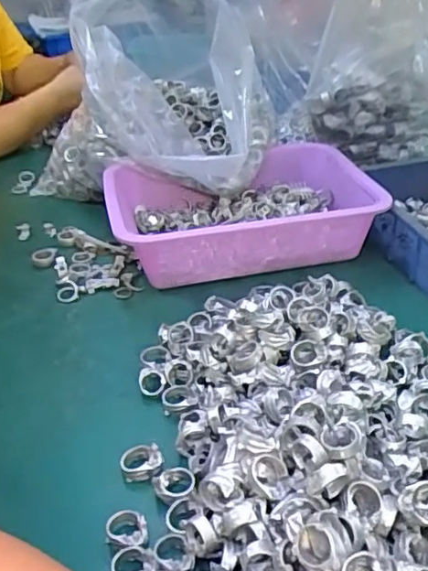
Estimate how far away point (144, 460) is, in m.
0.409
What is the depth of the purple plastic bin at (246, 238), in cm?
69.0
